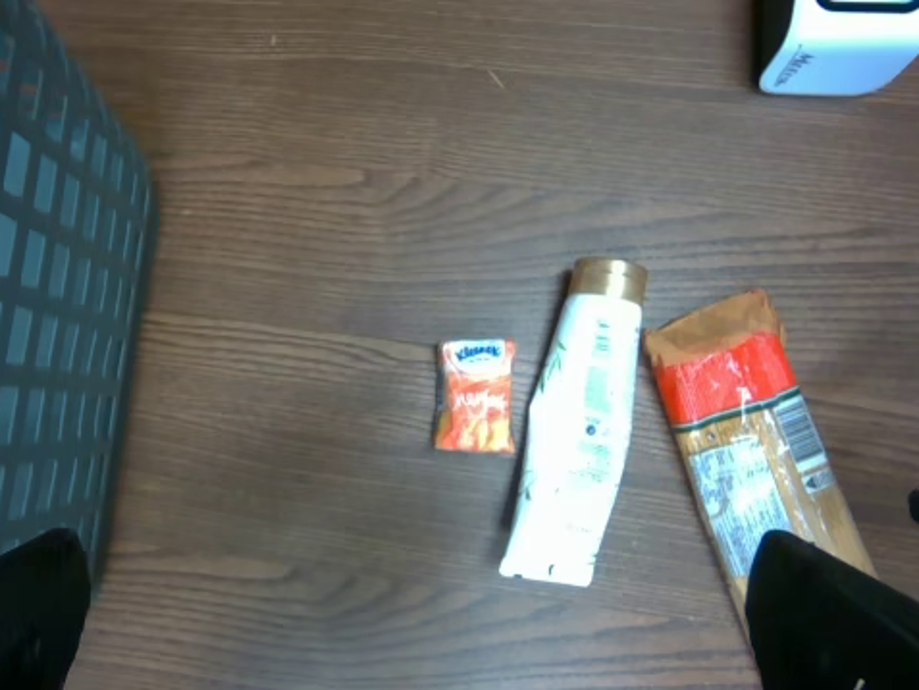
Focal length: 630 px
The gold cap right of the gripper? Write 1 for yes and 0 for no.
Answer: 1
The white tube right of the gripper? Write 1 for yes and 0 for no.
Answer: 1
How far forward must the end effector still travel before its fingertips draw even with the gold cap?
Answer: around 31.5 centimeters
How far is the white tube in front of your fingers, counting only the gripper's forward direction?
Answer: around 26.4 centimeters
